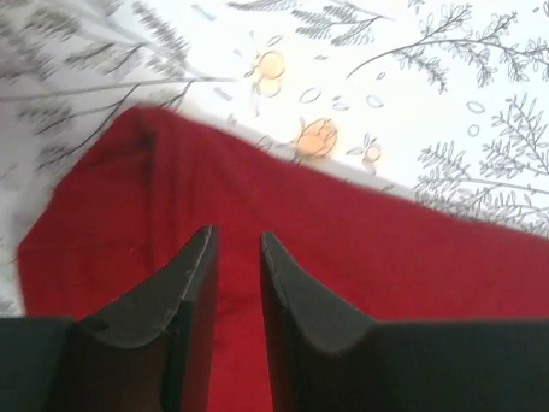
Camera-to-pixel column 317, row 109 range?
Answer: 196 mm
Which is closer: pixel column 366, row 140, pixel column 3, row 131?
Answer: pixel column 3, row 131
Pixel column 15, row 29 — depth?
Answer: 146 mm
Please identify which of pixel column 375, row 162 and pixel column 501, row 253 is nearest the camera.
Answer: pixel column 375, row 162
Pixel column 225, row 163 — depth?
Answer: 187 mm
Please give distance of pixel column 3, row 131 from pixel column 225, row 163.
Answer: 81 mm
